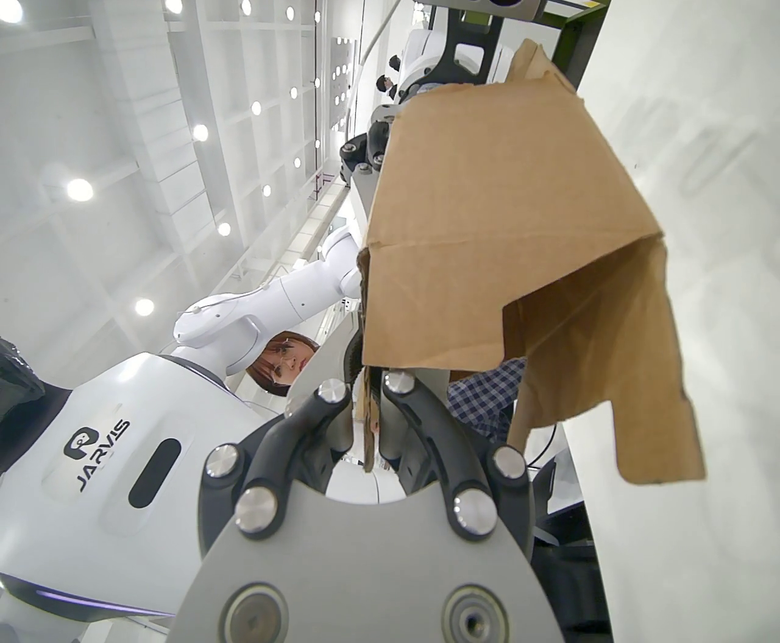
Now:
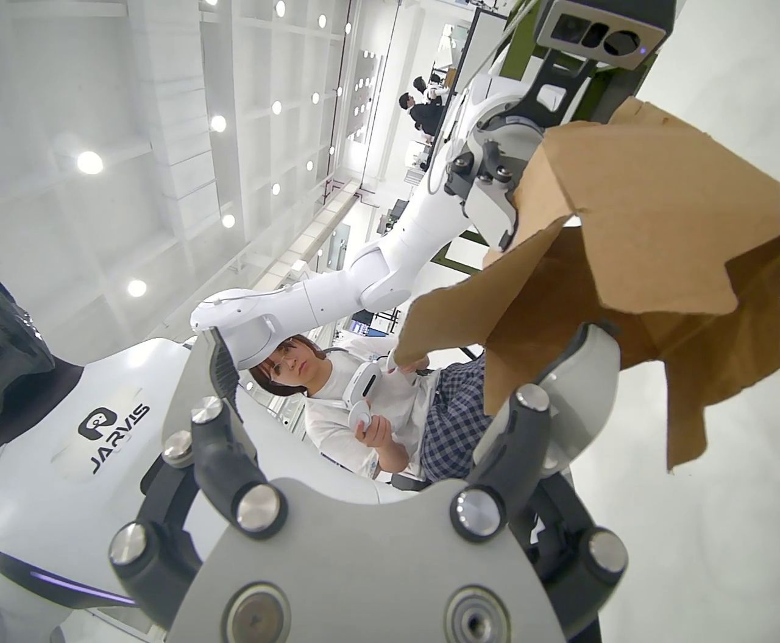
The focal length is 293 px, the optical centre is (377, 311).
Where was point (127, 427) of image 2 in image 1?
[109, 444]
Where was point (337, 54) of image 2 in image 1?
[310, 45]
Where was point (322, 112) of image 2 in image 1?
[303, 106]
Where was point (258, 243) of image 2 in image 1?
[257, 247]
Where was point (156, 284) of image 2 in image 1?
[163, 301]
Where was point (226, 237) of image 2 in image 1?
[225, 245]
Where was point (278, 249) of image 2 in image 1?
[277, 250]
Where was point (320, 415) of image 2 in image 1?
hidden
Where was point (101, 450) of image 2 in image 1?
[86, 468]
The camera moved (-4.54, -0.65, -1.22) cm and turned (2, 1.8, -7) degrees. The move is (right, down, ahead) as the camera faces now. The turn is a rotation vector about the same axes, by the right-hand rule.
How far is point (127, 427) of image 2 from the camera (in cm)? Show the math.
Same point in image 1: (109, 444)
Lens distortion: too large to triangulate
Depth ≈ 27.9 cm
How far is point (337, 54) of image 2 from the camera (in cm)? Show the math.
Same point in image 1: (310, 45)
Lens distortion: too large to triangulate
Depth ≈ 558.8 cm
